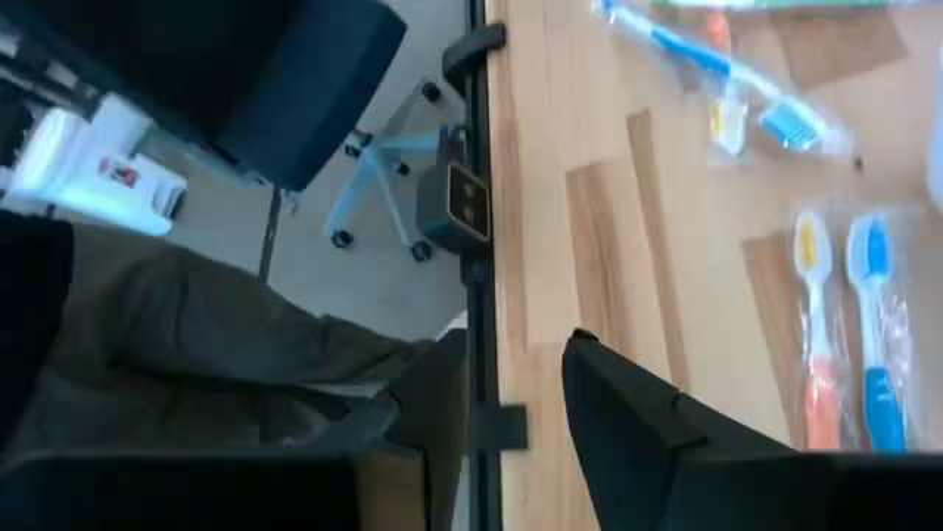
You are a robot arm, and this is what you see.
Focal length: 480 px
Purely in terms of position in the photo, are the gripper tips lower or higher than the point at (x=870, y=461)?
higher

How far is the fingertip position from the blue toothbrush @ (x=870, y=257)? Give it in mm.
187

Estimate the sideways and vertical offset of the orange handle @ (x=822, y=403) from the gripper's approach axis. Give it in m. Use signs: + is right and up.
+0.138, -0.068

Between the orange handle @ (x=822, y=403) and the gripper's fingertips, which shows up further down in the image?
the orange handle @ (x=822, y=403)

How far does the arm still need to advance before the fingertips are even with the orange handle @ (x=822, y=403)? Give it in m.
0.073

